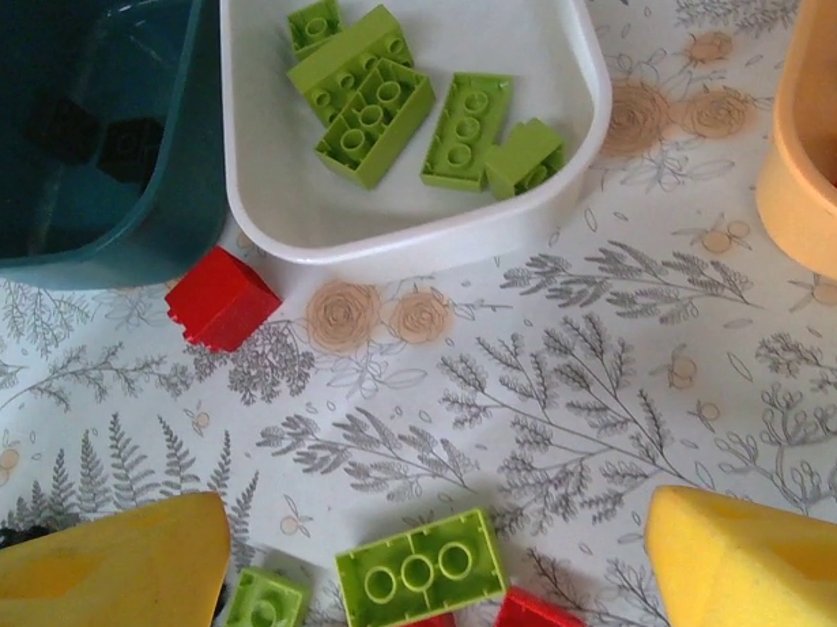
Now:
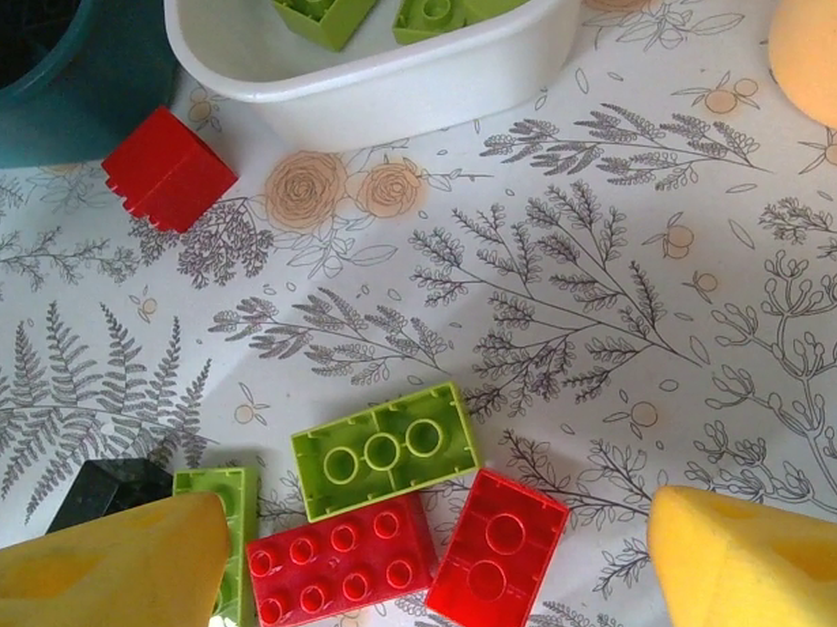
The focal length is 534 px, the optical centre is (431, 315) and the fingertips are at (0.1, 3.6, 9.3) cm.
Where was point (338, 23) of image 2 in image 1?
[372, 170]
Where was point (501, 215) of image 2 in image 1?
[520, 344]
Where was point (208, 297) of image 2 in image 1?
[256, 413]
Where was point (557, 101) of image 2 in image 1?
[569, 238]
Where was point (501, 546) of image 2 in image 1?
out of view
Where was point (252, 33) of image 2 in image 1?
[295, 174]
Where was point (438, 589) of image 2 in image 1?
out of view
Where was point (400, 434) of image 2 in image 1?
[433, 556]
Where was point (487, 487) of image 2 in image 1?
[514, 610]
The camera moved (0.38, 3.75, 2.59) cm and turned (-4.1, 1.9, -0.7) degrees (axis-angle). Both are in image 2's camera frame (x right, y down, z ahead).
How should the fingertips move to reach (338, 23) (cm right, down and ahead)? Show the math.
Match in image 1: (372, 170)
Lens distortion: small
Corrected for the turn = (372, 170) rotated by (4.1, -1.9, 0.7) degrees = (355, 127)
Parallax in y = 127 − 23 = 104 px
Pixels from centre = 127 − 315 = -188 px
Depth = (focal length × move down − pixels from centre × move ahead) / parallax = (534 × 3.75 − (-188) × 2.59) / 104 = (2002.5 − (-486.92)) / 104 = 2489.42 / 104 = 23.9 cm
Right of the camera = (x − centre x) × depth / focal length = (338 − 431) × 23.9 / 534 = -4.2 cm
Down from the camera = (y − centre y) × depth / focal length = (23 − 315) × 23.9 / 534 = -13.1 cm
From the fingertips = (right, down, depth) − fingertips = (-4.2, -13.1, 23.9) − (0.1, 3.6, 9.3) = (-4.3, -16.7, 14.6) cm
Between the fingers? no
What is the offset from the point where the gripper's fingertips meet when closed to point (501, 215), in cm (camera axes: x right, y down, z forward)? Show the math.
Match in image 1: (520, 344)
Lens distortion: small
Corrected for the turn = (520, 344) rotated by (4.1, -1.9, 0.7) degrees = (502, 307)
Parallax in y = 307 − 215 = 92 px
Pixels from centre = 307 − 315 = -8 px
Depth = (focal length × move down − pixels from centre × move ahead) / parallax = (534 × 3.75 − (-8) × 2.59) / 92 = (2002.5 − (-20.72)) / 92 = 2023.22 / 92 = 22.0 cm
Right of the camera = (x − centre x) × depth / focal length = (501 − 431) × 22.0 / 534 = 2.9 cm
Down from the camera = (y − centre y) × depth / focal length = (215 − 315) × 22.0 / 534 = -4.1 cm
From the fingertips = (right, down, depth) − fingertips = (2.9, -4.1, 22.0) − (0.1, 3.6, 9.3) = (2.8, -7.7, 12.7) cm
Between the fingers? no
